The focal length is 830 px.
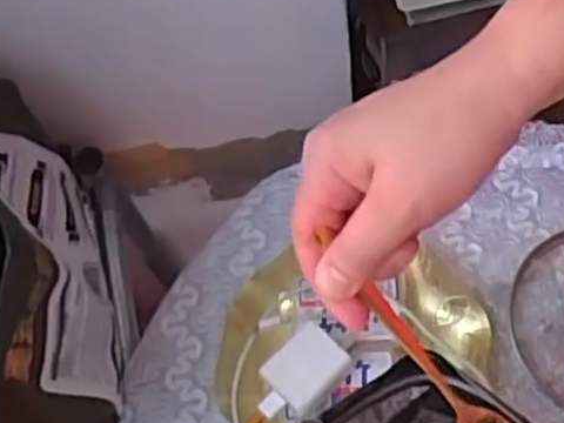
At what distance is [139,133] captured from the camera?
75.2 centimetres

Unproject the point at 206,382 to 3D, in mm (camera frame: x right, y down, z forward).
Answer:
(-55, 128, 649)

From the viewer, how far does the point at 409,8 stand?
63.5cm

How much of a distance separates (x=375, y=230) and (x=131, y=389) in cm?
38.1

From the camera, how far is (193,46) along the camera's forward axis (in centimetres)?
68.4

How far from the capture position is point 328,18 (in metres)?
0.685

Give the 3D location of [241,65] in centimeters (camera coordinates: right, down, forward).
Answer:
(-3.3, -12.6, 71.2)

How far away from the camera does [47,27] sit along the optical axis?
63.5 centimetres

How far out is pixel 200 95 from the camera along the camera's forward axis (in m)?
0.731

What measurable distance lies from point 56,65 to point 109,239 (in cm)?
15.9

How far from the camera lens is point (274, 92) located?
29.38 inches

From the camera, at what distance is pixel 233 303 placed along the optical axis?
659 mm

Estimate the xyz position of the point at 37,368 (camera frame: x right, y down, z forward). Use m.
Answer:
(-0.145, 0.093, 0.529)

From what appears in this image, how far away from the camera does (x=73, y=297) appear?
1.888ft

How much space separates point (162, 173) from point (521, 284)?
0.376m

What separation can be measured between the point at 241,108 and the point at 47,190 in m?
0.197
